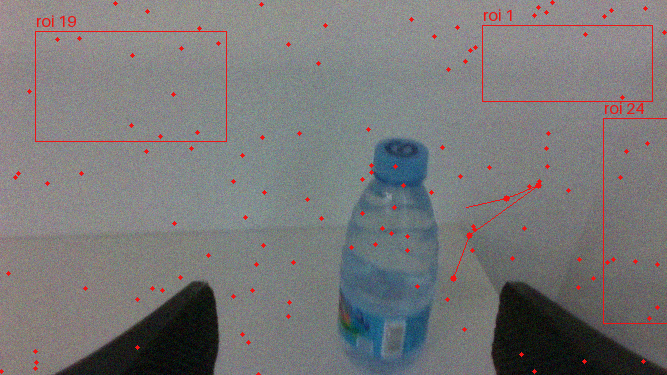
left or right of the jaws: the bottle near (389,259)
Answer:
right
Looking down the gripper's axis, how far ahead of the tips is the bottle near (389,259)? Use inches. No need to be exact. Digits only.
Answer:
6
